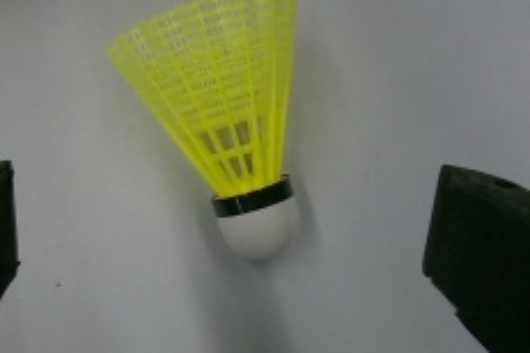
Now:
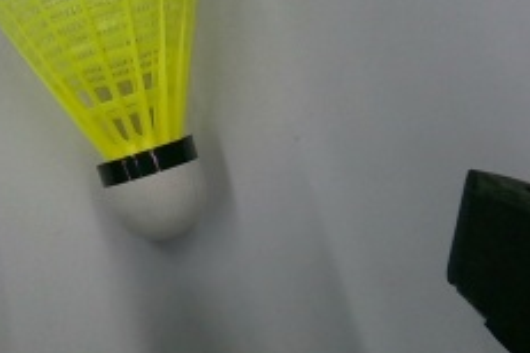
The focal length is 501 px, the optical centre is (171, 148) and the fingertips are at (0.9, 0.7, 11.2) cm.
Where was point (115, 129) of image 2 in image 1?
[233, 172]
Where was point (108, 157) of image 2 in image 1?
[224, 194]
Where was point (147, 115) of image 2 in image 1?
[259, 161]
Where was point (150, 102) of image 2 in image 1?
[261, 150]
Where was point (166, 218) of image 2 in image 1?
[266, 243]
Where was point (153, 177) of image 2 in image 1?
[261, 211]
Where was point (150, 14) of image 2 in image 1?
[266, 83]
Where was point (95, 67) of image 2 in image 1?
[222, 124]
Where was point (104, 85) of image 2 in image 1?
[228, 137]
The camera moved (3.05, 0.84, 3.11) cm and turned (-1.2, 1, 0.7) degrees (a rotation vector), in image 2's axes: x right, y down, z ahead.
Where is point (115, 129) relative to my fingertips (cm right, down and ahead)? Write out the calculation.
Match in image 1: (233, 172)
Lens distortion: small
With the camera's turn undone = (233, 172) rotated by (1.2, -1, -0.7) degrees = (224, 161)
Disparity in x = 224 - 115 = 109 px
Pixels from centre = 224 - 171 = 53 px
Depth = (focal length * move right - pixels from centre * move ahead) / disparity = (501 * 3.05 - 53 * 3.11) / 109 = (1528.05 - 164.83) / 109 = 1363.22 / 109 = 12.5 cm
Right of the camera = (x - centre x) * depth / focal length = (115 - 171) * 12.5 / 501 = -1.4 cm
Down from the camera = (y - centre y) * depth / focal length = (129 - 148) * 12.5 / 501 = -0.5 cm
From the fingertips = (right, down, depth) - fingertips = (-1.4, -0.5, 12.5) - (0.9, 0.7, 11.2) = (-2.3, -1.2, 1.3) cm
If I closed now, would that point be between the fingertips? no
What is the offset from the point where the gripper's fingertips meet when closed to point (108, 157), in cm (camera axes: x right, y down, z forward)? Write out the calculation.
Match in image 1: (224, 194)
Lens distortion: small
With the camera's turn undone = (224, 194) rotated by (1.2, -1, -0.7) degrees = (216, 183)
Disparity in x = 216 - 108 = 108 px
Pixels from centre = 216 - 171 = 45 px
Depth = (focal length * move right - pixels from centre * move ahead) / disparity = (501 * 3.05 - 45 * 3.11) / 108 = (1528.05 - 139.95) / 108 = 1388.1 / 108 = 12.9 cm
Right of the camera = (x - centre x) * depth / focal length = (108 - 171) * 12.9 / 501 = -1.6 cm
Down from the camera = (y - centre y) * depth / focal length = (157 - 148) * 12.9 / 501 = 0.2 cm
From the fingertips = (right, down, depth) - fingertips = (-1.6, 0.2, 12.9) - (0.9, 0.7, 11.2) = (-2.5, -0.5, 1.7) cm
If I closed now, would that point be between the fingertips? no
